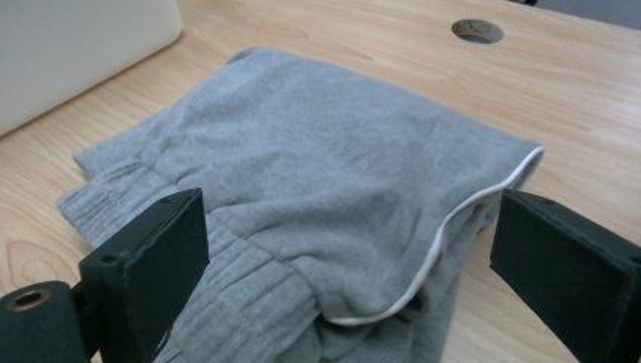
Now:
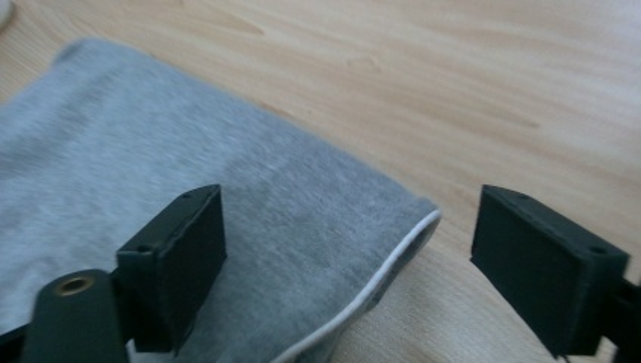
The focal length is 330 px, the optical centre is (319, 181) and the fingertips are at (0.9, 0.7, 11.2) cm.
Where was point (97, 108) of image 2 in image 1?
[280, 84]
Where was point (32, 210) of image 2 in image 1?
[246, 139]
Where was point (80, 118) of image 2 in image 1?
[270, 89]
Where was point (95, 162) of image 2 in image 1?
[286, 115]
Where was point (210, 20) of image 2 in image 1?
[331, 48]
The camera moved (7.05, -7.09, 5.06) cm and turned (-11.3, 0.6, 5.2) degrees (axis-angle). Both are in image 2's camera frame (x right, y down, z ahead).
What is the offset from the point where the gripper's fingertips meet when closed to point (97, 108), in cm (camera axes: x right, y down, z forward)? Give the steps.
Match in image 1: (280, 84)
Lens distortion: small
With the camera's turn undone = (280, 84) rotated by (11.3, -0.6, -5.2) degrees = (261, 12)
Parallax in x = 261 - 97 = 164 px
Pixels from centre = 261 - 319 = -58 px
Depth = (focal length * move right - pixels from centre * move ahead) / parallax = (330 * 7.05 - (-58) * 5.06) / 164 = (2326.5 - (-293.48)) / 164 = 2619.98 / 164 = 16.0 cm
Right of the camera = (x - centre x) * depth / focal length = (97 - 319) * 16.0 / 330 = -10.8 cm
Down from the camera = (y - centre y) * depth / focal length = (108 - 181) * 16.0 / 330 = -3.5 cm
Offset = (right, down, depth) - fingertips = (-10.8, -3.5, 16.0) - (0.9, 0.7, 11.2) = (-11.7, -4.2, 4.8) cm
Between the fingers? no
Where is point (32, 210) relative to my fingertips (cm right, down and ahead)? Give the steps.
Match in image 1: (246, 139)
Lens distortion: small
With the camera's turn undone = (246, 139) rotated by (11.3, -0.6, -5.2) degrees = (232, 78)
Parallax in x = 232 - 32 = 200 px
Pixels from centre = 232 - 319 = -87 px
Depth = (focal length * move right - pixels from centre * move ahead) / parallax = (330 * 7.05 - (-87) * 5.06) / 200 = (2326.5 - (-440.22)) / 200 = 2766.72 / 200 = 13.8 cm
Right of the camera: about -12.2 cm
Down from the camera: about 1.3 cm
Offset = (right, down, depth) - fingertips = (-12.2, 1.3, 13.8) - (0.9, 0.7, 11.2) = (-13.1, 0.6, 2.6) cm
Between the fingers? no
